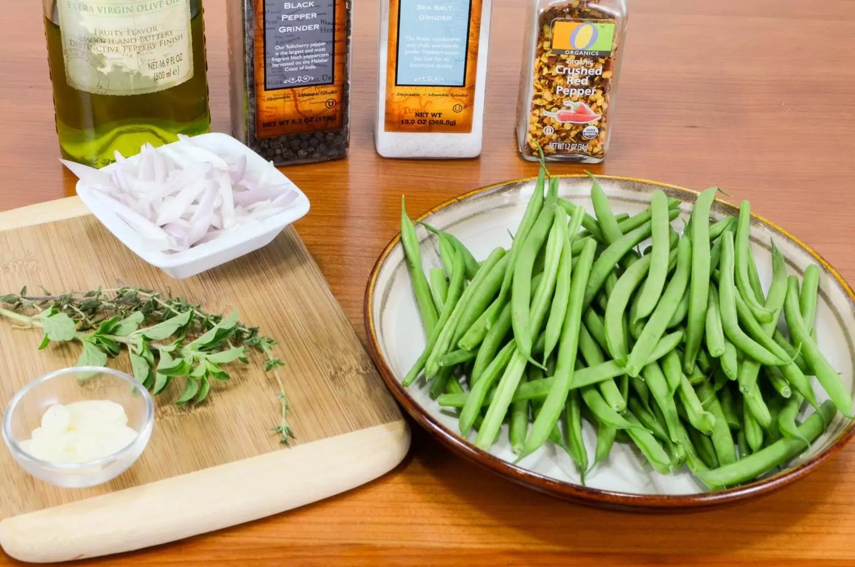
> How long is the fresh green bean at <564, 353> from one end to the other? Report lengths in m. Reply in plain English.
Physically, the fresh green bean at <564, 353> is about 0.113 m in length.
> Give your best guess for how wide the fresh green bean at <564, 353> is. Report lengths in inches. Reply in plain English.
In reality, the fresh green bean at <564, 353> is 0.4 in wide.
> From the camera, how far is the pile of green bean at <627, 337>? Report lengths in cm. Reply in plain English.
From the viewpoint of this photo, the pile of green bean at <627, 337> is 76.4 cm away.
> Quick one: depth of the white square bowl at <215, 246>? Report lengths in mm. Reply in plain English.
Along the camera's viewing axis, the white square bowl at <215, 246> is 839 mm out.
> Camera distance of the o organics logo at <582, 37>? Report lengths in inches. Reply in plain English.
The depth of the o organics logo at <582, 37> is 36.7 in.
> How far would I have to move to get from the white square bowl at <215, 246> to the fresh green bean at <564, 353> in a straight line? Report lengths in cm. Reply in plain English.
distance from the white square bowl at <215, 246> to the fresh green bean at <564, 353> is roughly 22.1 cm
